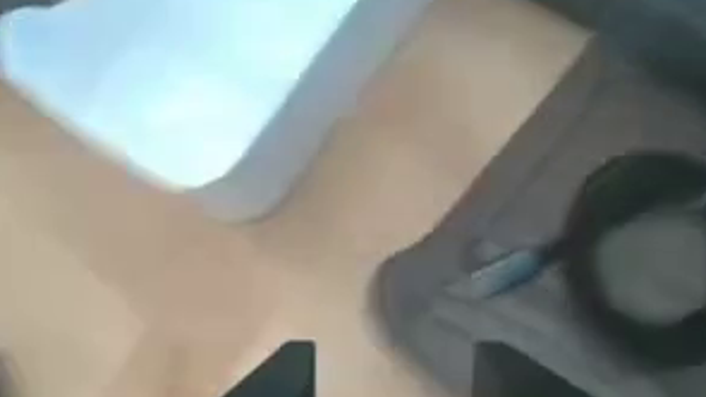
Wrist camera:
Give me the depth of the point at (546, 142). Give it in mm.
~375 mm.
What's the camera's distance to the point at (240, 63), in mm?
~408 mm.
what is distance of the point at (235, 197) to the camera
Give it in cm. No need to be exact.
~35 cm.
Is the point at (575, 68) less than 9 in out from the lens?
Nope.
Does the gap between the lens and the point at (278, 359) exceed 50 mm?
Yep.
